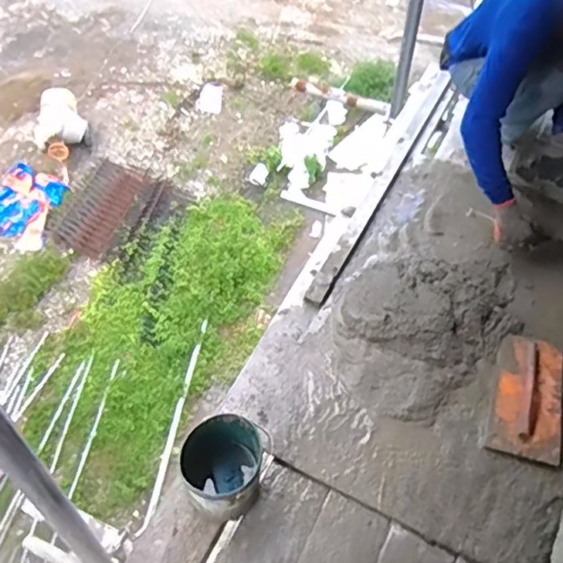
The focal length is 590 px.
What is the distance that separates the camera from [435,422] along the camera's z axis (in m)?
1.453

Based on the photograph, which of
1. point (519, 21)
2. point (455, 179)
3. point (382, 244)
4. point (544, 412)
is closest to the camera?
point (544, 412)

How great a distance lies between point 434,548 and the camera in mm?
1284

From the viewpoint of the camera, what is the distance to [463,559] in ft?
4.172

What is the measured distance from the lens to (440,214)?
6.305ft

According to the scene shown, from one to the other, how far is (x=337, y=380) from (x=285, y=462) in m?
0.254

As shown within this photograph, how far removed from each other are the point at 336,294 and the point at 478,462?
587 millimetres

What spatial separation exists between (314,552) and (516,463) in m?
0.510

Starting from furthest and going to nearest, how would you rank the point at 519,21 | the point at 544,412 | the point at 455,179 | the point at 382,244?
the point at 455,179 > the point at 382,244 > the point at 519,21 > the point at 544,412

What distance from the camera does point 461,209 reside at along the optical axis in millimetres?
1915

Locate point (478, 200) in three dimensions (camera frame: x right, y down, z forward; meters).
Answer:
(0.654, -0.269, 1.934)

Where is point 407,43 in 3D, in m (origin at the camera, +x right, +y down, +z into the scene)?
(0.461, -0.870, 2.120)

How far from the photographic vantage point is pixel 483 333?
61.77 inches

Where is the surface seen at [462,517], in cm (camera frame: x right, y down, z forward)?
(40.2, 52.5, 131.1)

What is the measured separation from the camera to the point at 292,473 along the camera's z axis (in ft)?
4.580

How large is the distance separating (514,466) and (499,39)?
3.720 ft

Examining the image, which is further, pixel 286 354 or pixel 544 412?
pixel 286 354

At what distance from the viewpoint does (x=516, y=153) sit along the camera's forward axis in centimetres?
206.3

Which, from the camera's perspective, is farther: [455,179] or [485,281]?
[455,179]

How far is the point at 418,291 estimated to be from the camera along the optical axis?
1.592m

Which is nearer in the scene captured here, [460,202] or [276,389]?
[276,389]

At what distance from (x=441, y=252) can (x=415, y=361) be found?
434 mm

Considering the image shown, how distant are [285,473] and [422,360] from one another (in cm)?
44.8
